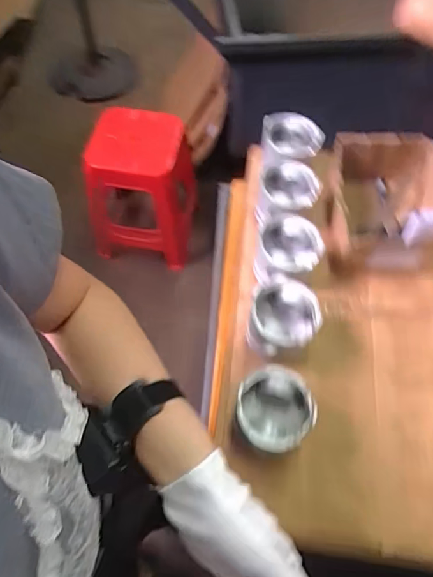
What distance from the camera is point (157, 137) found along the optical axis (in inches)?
55.71

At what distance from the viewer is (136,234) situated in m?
1.569

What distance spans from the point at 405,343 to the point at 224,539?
44.8 centimetres

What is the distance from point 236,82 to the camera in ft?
4.817

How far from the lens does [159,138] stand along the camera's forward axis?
55.64 inches

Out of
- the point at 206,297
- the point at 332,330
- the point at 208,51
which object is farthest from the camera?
the point at 208,51

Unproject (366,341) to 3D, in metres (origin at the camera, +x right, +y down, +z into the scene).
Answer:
(0.222, 0.077, 0.655)

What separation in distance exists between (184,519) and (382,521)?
1.054 feet

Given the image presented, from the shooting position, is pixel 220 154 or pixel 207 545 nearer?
pixel 207 545

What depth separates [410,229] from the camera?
0.601 metres

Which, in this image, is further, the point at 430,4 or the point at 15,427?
the point at 430,4

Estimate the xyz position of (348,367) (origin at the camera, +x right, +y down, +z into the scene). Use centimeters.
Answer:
(19.0, 11.4, 64.0)

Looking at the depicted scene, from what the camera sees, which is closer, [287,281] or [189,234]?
[287,281]

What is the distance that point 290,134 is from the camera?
0.775 m

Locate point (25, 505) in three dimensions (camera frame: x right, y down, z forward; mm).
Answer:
(-110, 125, 257)

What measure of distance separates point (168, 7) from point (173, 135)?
115.1 centimetres

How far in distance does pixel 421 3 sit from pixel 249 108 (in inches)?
33.62

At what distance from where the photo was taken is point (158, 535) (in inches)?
49.48

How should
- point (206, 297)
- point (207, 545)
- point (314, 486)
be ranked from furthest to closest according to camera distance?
1. point (206, 297)
2. point (314, 486)
3. point (207, 545)

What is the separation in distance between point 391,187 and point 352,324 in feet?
0.951

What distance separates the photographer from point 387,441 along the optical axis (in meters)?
0.586

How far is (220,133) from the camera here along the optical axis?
170.4 centimetres

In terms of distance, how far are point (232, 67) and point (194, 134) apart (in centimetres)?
44.0
